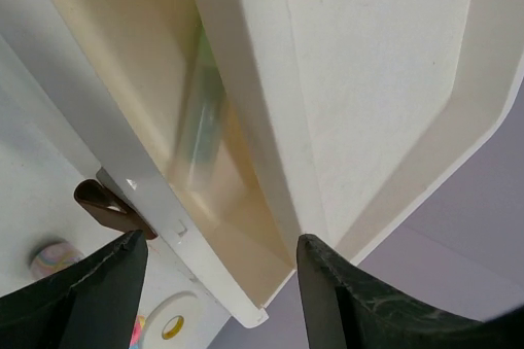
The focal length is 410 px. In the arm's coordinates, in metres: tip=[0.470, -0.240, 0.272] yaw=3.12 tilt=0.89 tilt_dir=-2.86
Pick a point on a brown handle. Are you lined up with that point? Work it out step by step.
Brown handle: at (102, 204)
Going straight down, the gripper lands at: (185, 219)
Error right in the image ~ -0.017 m
Error up in the image ~ 0.002 m
Image right, in the arm's axes = (cos(yaw), sin(yaw)) = (cos(3.12), sin(3.12)) = (-1.000, 0.022)
Image up, in the arm's axes = (-sin(yaw), cos(yaw)) = (-0.022, -1.000)
Move = error right * image right + error up * image up = -0.017 * (-1.000, 0.022) + 0.002 * (-0.022, -1.000) = (0.017, -0.002) m
New position = tip + move = (0.470, -0.240) + (0.017, -0.002) = (0.487, -0.242) m
Length of the move = sqrt(0.017**2 + (-0.002)**2) = 0.017 m
Lined up (within 0.02 m)? 0.017 < 0.02, so yes
